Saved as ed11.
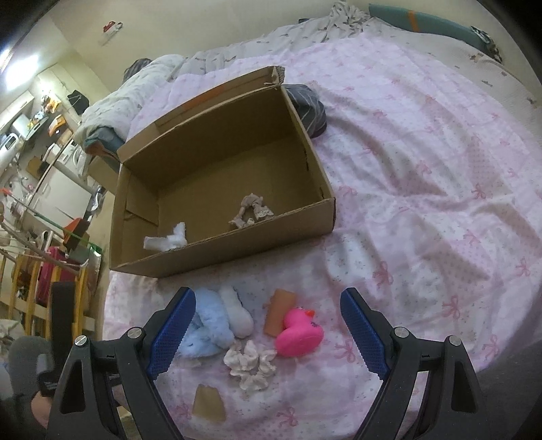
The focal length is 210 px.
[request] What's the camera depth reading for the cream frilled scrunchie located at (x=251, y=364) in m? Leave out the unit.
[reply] 0.18
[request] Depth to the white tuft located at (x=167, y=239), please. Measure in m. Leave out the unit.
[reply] 0.29
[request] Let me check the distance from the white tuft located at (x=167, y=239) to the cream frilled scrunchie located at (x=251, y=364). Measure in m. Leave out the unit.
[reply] 0.21
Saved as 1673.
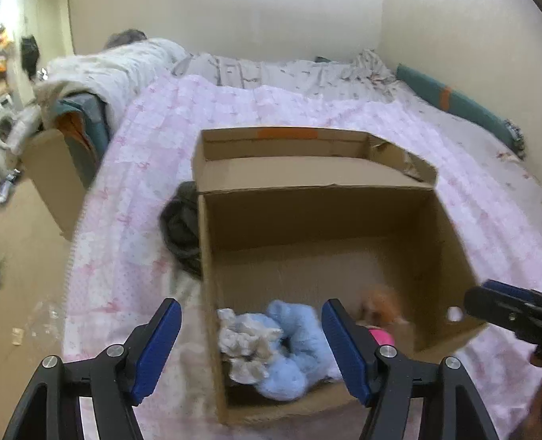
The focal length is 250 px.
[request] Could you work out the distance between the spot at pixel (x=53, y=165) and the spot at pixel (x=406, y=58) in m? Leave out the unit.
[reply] 1.91
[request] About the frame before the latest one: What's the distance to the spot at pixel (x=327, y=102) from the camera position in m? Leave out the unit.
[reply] 0.35
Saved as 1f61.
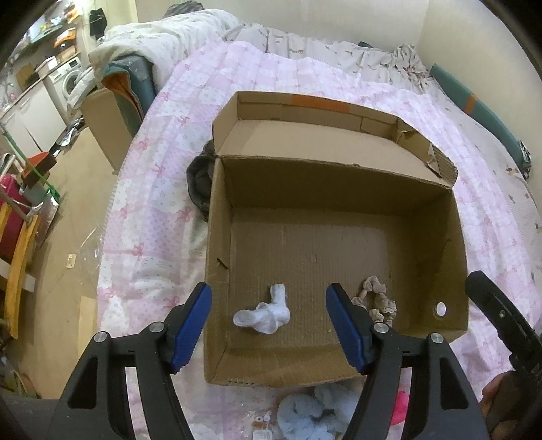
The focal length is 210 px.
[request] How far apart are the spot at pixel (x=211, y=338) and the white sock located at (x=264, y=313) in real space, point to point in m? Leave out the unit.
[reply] 0.06
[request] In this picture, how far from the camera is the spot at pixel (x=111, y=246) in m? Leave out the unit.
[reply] 0.27
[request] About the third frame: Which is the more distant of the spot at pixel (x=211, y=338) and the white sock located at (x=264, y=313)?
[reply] white sock located at (x=264, y=313)
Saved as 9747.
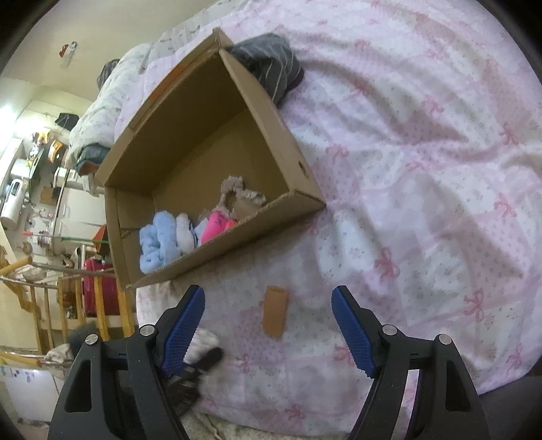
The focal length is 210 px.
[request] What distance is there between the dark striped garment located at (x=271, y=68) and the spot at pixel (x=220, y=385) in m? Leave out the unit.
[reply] 0.42
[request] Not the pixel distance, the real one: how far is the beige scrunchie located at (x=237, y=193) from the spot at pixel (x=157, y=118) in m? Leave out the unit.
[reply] 0.15
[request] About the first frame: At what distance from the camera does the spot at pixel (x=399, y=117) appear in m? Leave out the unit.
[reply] 0.26
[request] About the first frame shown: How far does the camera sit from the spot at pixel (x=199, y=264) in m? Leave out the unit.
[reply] 0.26
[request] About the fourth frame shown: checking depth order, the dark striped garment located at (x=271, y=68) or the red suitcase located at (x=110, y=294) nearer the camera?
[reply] dark striped garment
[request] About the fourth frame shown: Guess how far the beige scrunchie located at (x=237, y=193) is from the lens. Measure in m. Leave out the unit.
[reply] 0.24
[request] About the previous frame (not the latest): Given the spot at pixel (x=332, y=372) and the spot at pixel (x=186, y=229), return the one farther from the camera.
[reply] spot at pixel (x=186, y=229)
